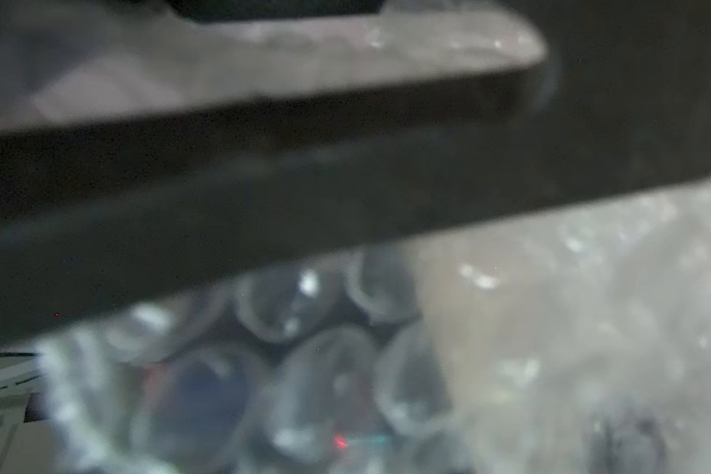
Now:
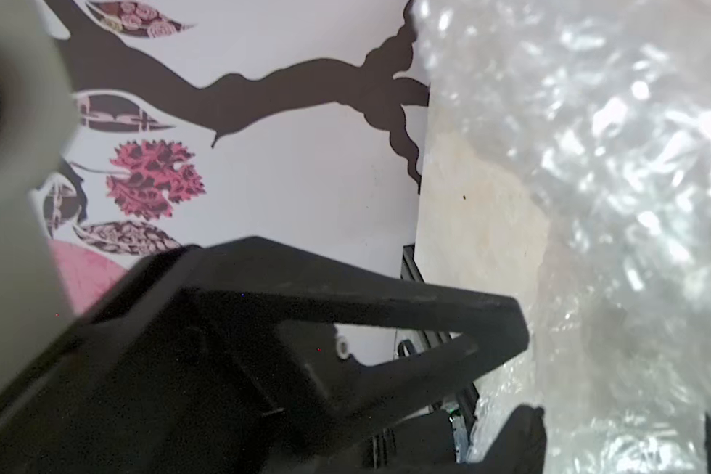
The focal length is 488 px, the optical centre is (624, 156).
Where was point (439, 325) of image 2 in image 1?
moved
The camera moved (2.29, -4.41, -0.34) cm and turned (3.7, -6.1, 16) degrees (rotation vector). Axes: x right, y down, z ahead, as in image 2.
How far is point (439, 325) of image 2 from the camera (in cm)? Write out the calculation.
Same point in image 1: it moved, so can't triangulate
Depth ≈ 13.3 cm
